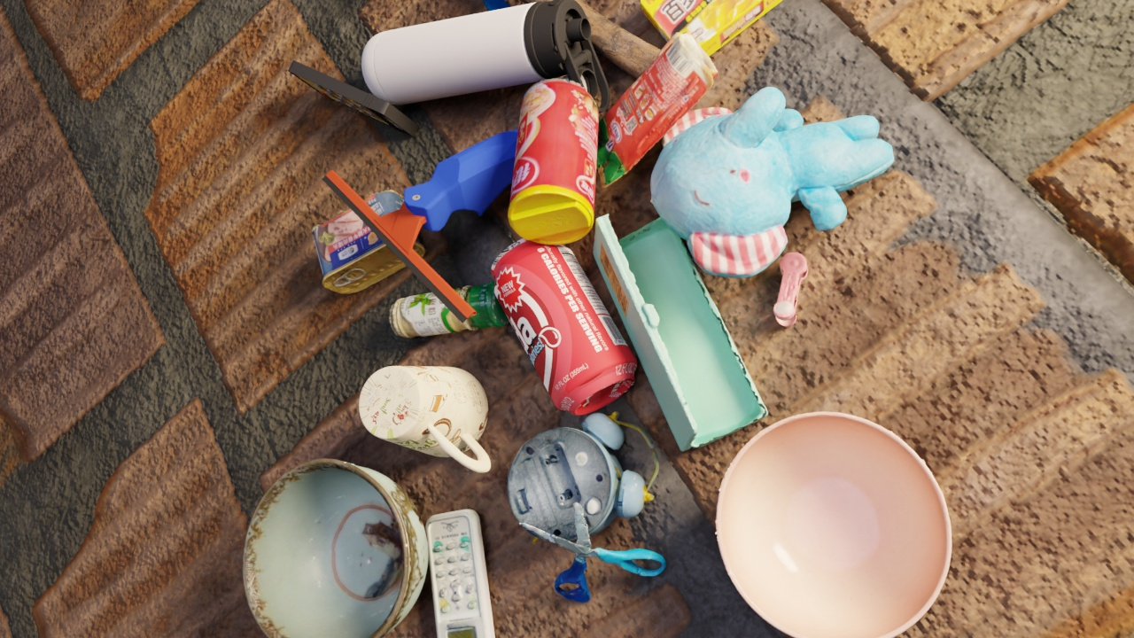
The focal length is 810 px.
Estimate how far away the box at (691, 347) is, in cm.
63.0
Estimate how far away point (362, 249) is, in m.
0.742
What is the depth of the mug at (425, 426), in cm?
68.2
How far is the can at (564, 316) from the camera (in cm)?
66.9
